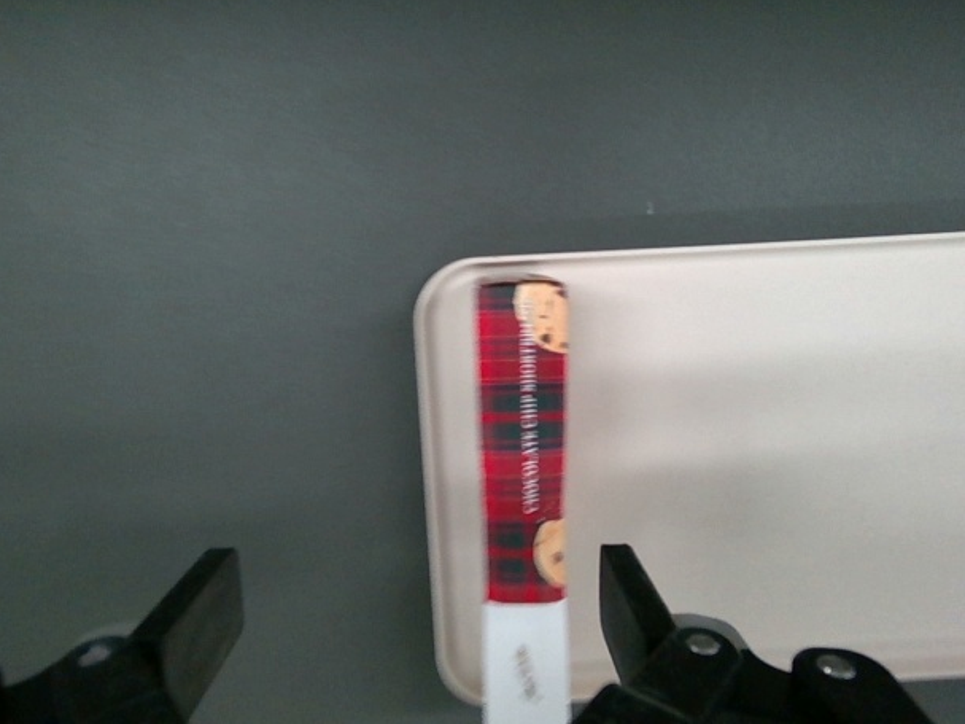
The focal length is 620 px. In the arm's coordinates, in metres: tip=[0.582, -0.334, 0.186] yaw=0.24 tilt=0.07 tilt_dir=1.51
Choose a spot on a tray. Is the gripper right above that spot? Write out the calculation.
Tray: at (765, 397)
Where the gripper would land: (430, 416)
Error right in the image ≈ 0.182 m
Error up in the image ≈ 0.008 m
Image right, in the arm's axes = (cos(yaw), sin(yaw)) = (cos(0.24), sin(0.24)) = (0.971, 0.238)
Image up, in the arm's axes = (-sin(yaw), cos(yaw)) = (-0.238, 0.971)
Move = error right × image right + error up × image up = 0.182 × (0.971, 0.238) + 0.008 × (-0.238, 0.971) = (0.175, 0.051) m
New position = tip + move = (0.582, -0.334) + (0.175, 0.051) = (0.757, -0.283) m
Distance to move = √(0.175² + 0.051²) = 0.182 m
Lined up (within 0.02 m)? 0.182 ≥ 0.02, so no
